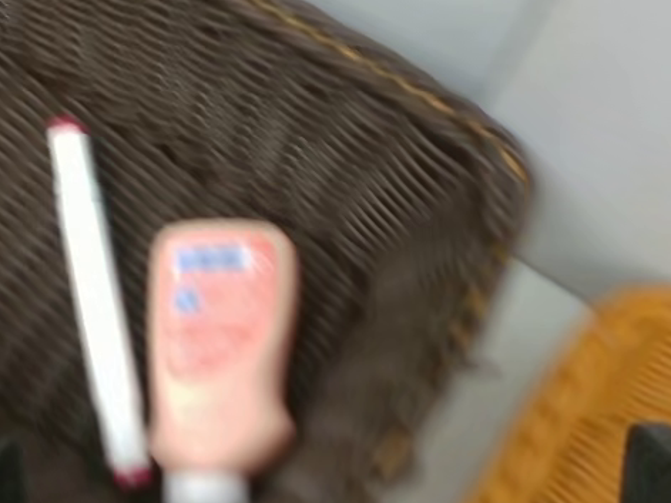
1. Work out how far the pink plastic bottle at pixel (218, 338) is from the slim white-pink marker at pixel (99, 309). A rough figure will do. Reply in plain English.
About 6 cm, straight-line.
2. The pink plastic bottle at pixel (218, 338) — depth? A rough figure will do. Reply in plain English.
That's 30 cm.
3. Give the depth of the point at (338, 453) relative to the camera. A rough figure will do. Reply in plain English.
Roughly 27 cm.
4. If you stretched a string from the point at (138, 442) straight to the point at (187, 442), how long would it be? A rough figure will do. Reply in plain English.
I'd say 3 cm.
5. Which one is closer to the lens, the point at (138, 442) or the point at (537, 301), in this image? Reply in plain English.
The point at (138, 442) sits closer.
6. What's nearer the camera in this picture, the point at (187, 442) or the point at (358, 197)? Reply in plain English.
The point at (187, 442), I think.
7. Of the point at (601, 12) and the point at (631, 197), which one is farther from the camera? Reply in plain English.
I think the point at (631, 197).
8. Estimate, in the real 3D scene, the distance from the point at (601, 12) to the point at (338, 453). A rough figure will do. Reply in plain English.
approx 15 cm
